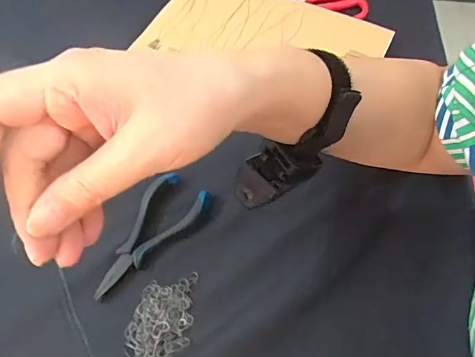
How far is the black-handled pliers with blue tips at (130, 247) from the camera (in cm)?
35.2
